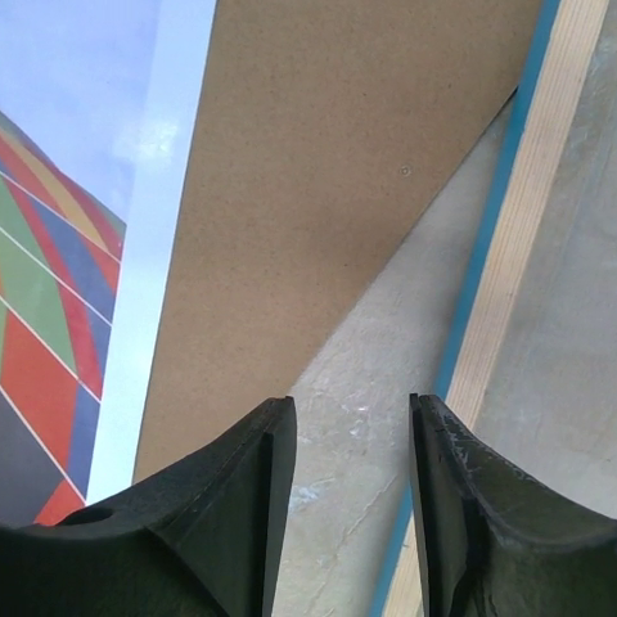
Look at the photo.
How far away along the pointing direction is the brown hardboard backing @ [356, 86] from the gripper fingertips?
99 millimeters.

So if I just push forward from here, do I pass within 20 millimeters of the brown hardboard backing @ [356, 86]? Return a boolean.
False

